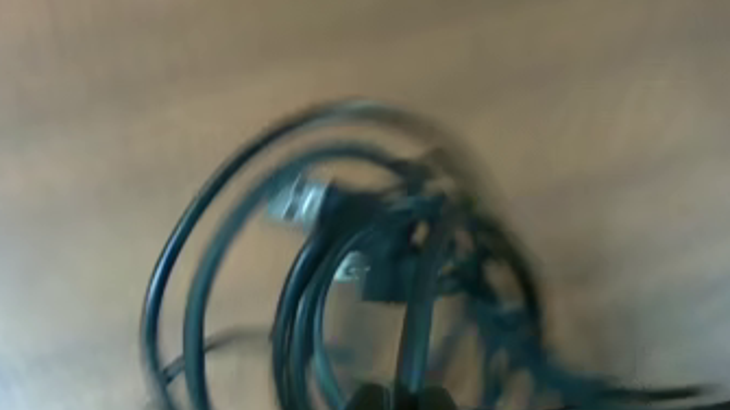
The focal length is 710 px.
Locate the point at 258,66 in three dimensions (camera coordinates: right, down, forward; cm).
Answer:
(-4.6, -6.0, 30.9)

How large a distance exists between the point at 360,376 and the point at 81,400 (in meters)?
0.104

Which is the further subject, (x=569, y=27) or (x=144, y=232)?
(x=569, y=27)

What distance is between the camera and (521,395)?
271 millimetres

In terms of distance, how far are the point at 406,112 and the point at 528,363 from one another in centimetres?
11.5

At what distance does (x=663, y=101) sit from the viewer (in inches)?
11.91

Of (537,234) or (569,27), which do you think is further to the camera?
(569,27)

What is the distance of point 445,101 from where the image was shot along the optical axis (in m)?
0.304

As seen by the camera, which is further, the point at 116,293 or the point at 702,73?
the point at 702,73

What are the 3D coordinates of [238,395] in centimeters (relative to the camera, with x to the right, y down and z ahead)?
(-4.7, 7.2, 27.3)

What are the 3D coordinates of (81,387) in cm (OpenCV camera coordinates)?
(-10.6, 6.8, 27.5)

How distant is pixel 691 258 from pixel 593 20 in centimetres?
11.4

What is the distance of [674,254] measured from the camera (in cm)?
28.5

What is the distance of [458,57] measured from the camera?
1.015ft

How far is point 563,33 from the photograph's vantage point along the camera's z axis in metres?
0.312

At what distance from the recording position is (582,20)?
0.313 metres

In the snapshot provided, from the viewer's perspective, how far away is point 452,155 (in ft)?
0.975

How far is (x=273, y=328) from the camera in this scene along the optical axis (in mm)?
277

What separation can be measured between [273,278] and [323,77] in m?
0.089

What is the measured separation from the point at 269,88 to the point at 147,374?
0.125m

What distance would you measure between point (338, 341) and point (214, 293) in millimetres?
52
